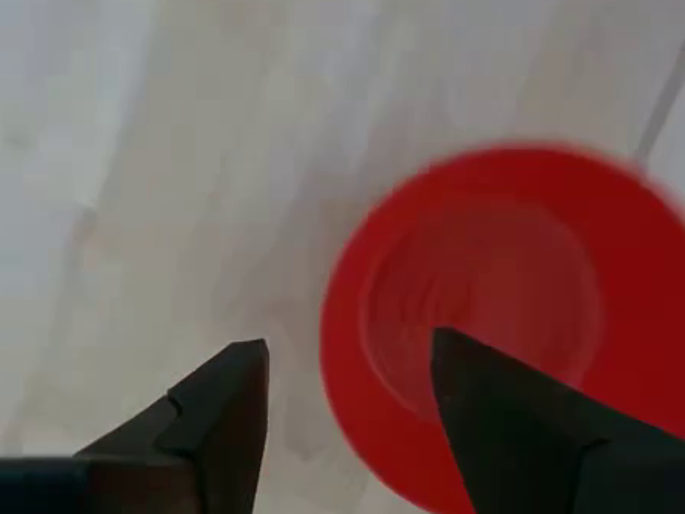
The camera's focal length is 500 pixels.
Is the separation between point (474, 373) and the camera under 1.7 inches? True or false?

False.

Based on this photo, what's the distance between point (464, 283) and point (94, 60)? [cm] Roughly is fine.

17 centimetres.

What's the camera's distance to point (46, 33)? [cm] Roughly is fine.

19 centimetres.

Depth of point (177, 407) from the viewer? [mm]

69 millimetres.

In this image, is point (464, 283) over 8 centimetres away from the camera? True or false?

True.

